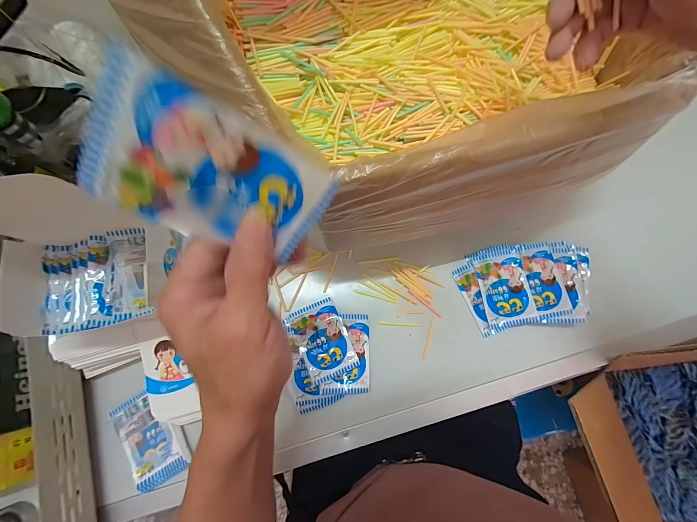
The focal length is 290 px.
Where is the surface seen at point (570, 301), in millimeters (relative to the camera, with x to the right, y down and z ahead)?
(299, 55, 397)

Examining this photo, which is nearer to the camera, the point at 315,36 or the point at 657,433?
the point at 315,36

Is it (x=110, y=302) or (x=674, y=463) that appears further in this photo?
(x=674, y=463)

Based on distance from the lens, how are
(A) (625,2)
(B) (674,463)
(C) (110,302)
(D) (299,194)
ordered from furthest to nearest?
(B) (674,463) → (C) (110,302) → (A) (625,2) → (D) (299,194)

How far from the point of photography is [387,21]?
1.219ft

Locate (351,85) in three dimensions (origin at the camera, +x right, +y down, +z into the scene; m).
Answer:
(0.003, -0.215, 0.360)

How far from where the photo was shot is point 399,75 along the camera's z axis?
362 millimetres

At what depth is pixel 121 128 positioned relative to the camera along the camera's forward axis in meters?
0.117

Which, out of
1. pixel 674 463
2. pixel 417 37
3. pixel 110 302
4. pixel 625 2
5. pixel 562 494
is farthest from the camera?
pixel 562 494

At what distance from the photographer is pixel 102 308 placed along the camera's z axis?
31.6cm

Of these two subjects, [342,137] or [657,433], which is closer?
[342,137]

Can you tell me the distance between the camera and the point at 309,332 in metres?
0.404

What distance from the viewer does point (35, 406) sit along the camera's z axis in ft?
1.047

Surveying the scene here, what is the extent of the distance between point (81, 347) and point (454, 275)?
0.507 meters

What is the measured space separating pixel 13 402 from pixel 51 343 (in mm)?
72

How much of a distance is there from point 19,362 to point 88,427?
112 mm

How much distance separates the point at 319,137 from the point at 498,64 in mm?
235

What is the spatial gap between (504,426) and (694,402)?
0.300 meters

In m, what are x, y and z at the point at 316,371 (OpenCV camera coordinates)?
(-0.041, 0.145, 0.386)

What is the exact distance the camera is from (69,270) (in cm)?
33.7

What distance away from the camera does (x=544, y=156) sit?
10.43 inches

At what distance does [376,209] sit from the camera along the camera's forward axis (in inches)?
11.04

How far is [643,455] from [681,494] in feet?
0.248
